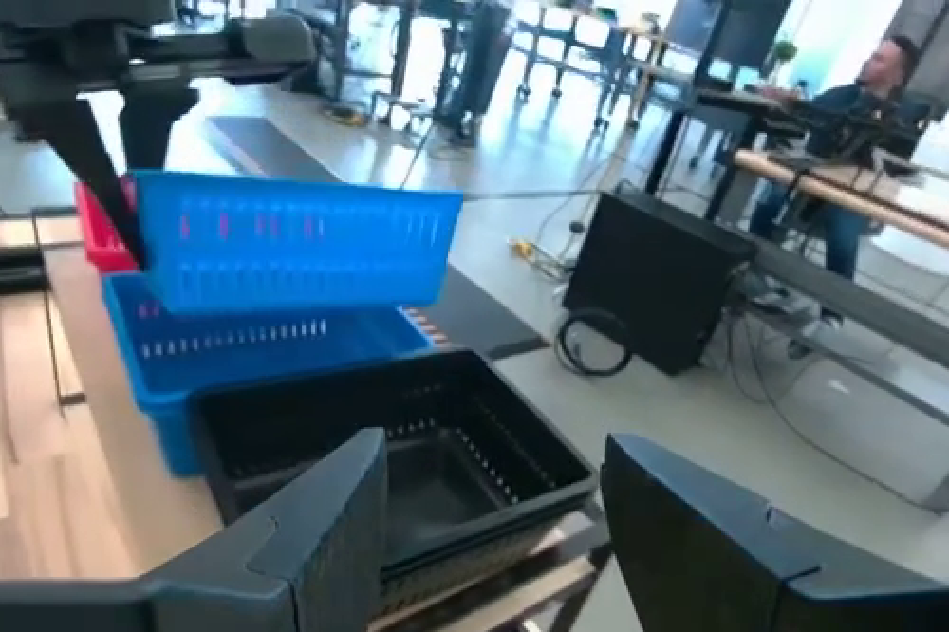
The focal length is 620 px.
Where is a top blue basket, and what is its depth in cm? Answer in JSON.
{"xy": [264, 245], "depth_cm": 26.6}
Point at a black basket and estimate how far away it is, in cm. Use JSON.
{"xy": [492, 477], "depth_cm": 33.0}
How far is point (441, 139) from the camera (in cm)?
482.6
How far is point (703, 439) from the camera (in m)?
2.17
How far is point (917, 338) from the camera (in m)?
2.12
